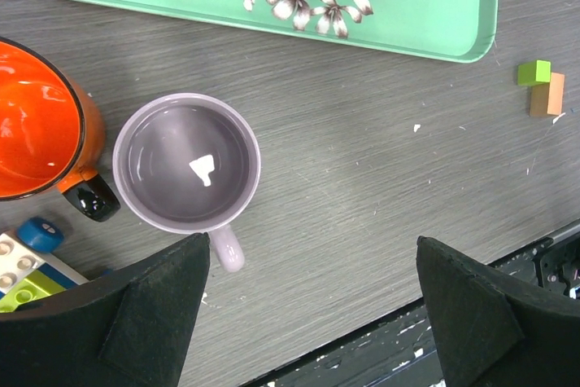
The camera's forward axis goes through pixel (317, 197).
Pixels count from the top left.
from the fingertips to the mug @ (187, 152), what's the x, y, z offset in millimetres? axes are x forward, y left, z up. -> (148, 108, 56)
